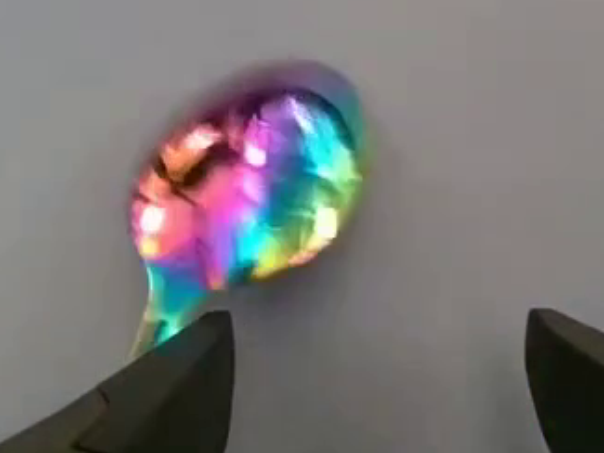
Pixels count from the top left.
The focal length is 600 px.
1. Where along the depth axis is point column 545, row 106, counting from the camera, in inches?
5.6 in
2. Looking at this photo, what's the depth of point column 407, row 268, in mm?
127 mm
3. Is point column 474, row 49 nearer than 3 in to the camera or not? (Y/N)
N
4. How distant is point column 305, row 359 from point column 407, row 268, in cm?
2.9 cm
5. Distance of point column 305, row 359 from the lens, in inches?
4.7 in
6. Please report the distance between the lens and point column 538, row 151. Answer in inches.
5.4 in
